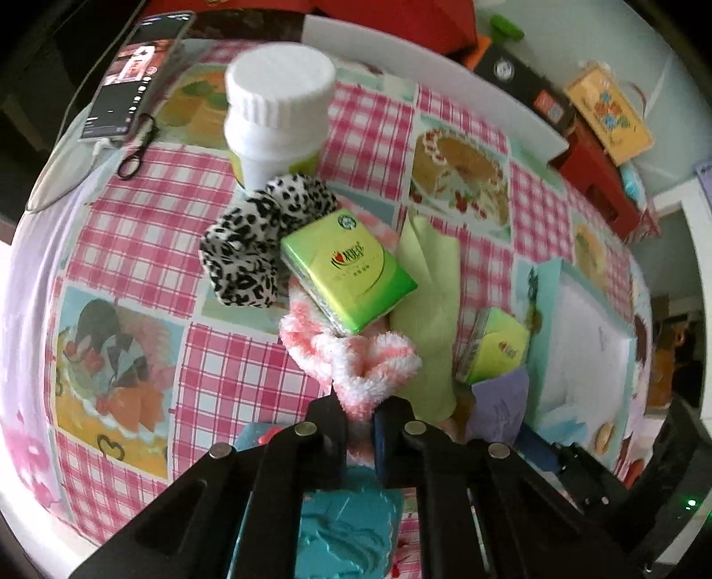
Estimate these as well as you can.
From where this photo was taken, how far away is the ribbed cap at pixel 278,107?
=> 9 centimetres or so.
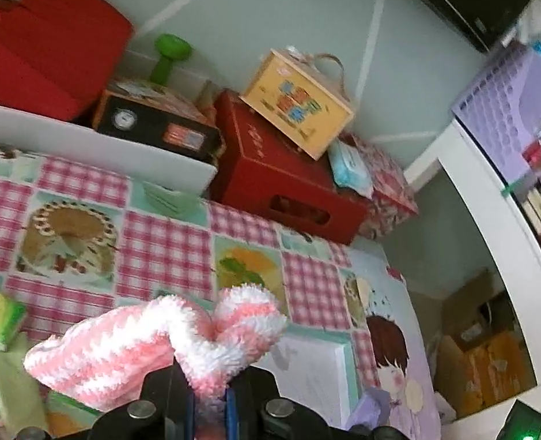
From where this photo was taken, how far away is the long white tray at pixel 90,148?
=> 45 centimetres or so.
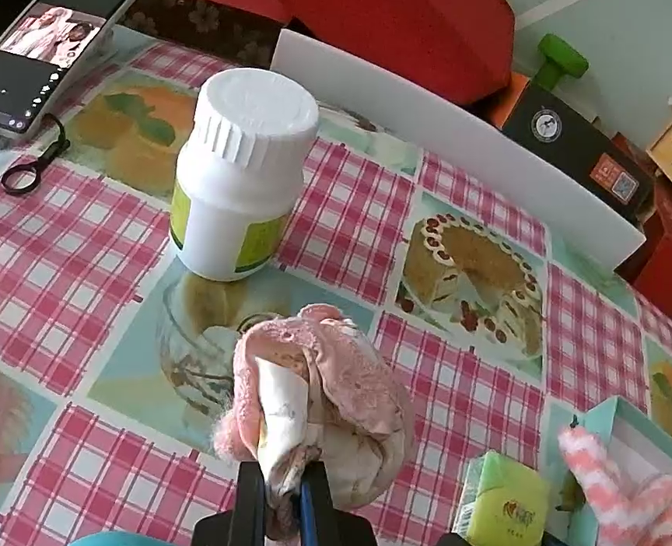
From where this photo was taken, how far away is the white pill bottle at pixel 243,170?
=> 19 centimetres or so.
